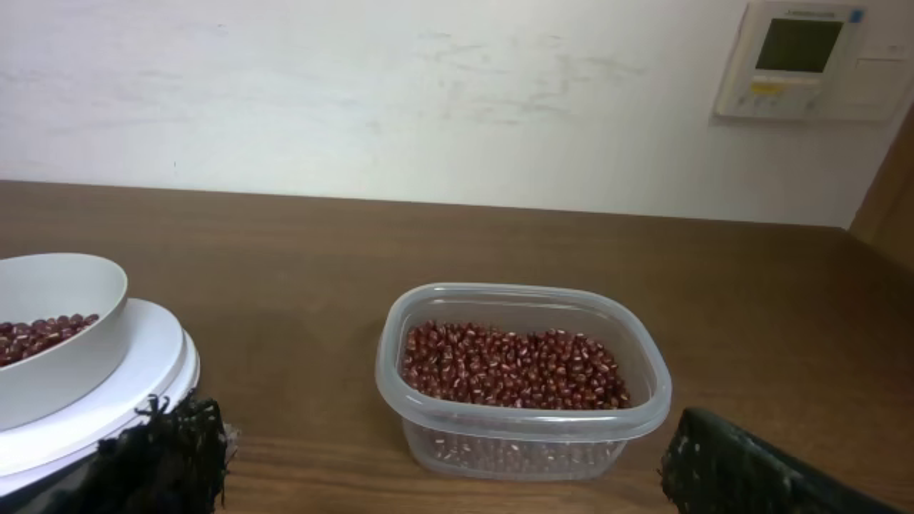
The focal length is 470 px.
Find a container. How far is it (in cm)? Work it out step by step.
Pixel: (480, 441)
Endpoints: (377, 381), (670, 381)
Apparent span = 670 − 377 = 293 px
Real span ≈ 15.6 cm
Depth = focal length × real span ÷ apparent span = 470 × 15.6 ÷ 293 = 25.0 cm
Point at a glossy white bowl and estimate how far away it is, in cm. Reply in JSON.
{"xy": [54, 284], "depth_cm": 29.9}
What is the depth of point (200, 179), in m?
0.612
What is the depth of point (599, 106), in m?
0.564
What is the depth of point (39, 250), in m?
0.461
